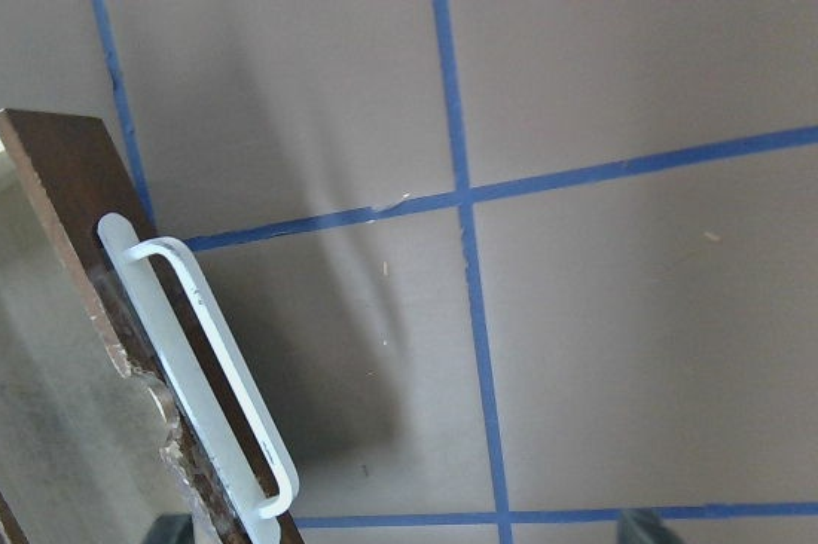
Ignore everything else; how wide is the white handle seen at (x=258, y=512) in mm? The true width of the white handle seen at (x=258, y=512) is 39 mm.
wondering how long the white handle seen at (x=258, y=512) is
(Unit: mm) The length of the white handle seen at (x=258, y=512) is about 160 mm.
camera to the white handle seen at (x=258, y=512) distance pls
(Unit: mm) From the lens, the white handle seen at (x=258, y=512) is about 381 mm away.
